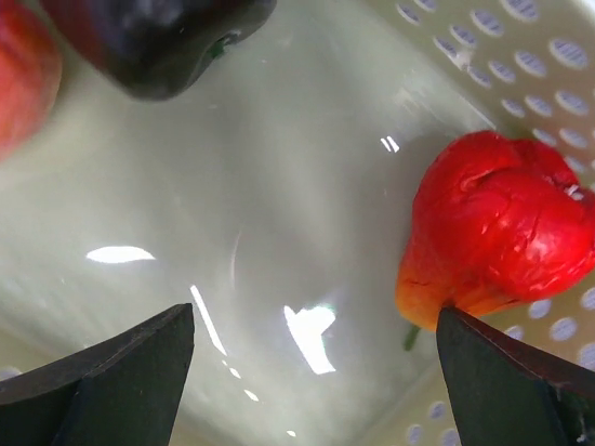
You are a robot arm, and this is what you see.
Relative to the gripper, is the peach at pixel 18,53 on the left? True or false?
true
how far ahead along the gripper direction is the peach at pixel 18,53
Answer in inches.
1.8 inches
